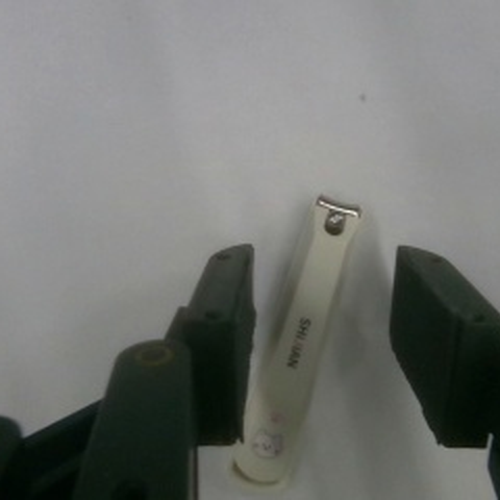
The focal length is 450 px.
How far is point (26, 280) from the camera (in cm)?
11.6
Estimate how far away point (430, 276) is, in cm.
7.8
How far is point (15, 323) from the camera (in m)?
0.115
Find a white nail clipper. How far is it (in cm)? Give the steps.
Position in the image: (278, 401)
Edge pixels: (274, 338), (322, 351)
Apparent span = √((322 - 274)² + (351 - 338)²) = 50 px
True span ≈ 1.1 cm
Distance = focal length · true span / apparent span = 450 · 1.1 / 50 = 9.9 cm
